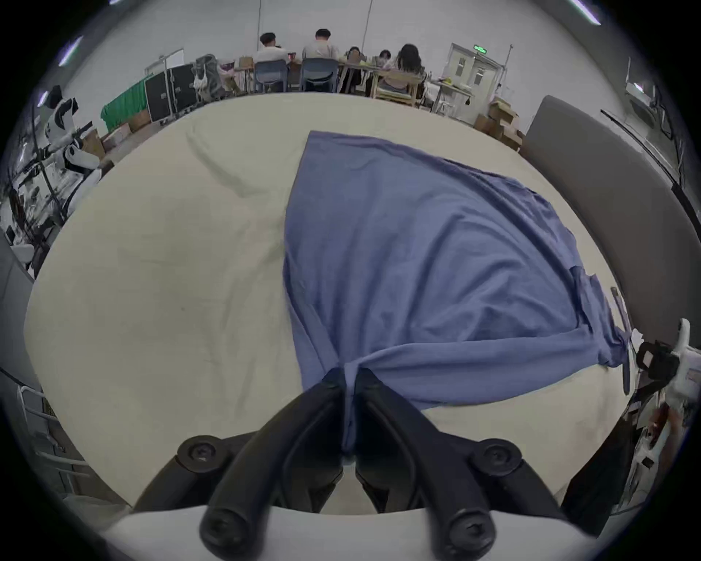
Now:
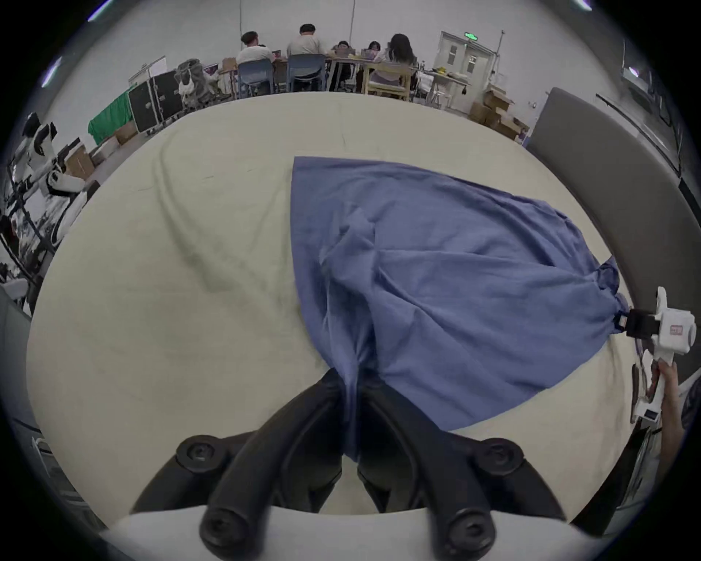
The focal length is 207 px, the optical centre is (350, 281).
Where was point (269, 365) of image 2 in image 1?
[281, 227]
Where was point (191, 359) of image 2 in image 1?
[221, 229]
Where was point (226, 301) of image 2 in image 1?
[255, 199]
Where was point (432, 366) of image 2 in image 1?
[396, 237]
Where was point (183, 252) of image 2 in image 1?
[222, 178]
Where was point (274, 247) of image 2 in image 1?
[291, 175]
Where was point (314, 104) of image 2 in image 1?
[325, 102]
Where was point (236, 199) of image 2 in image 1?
[264, 153]
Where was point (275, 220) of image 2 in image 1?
[293, 163]
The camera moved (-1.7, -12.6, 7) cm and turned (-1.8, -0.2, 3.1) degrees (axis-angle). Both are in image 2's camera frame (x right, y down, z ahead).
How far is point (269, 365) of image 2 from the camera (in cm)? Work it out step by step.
Same point in image 1: (281, 227)
Lens distortion: too large to triangulate
Depth by eye: about 14.4 cm
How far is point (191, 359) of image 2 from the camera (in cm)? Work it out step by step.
Same point in image 1: (221, 229)
Lens distortion: too large to triangulate
Depth by eye: about 13.6 cm
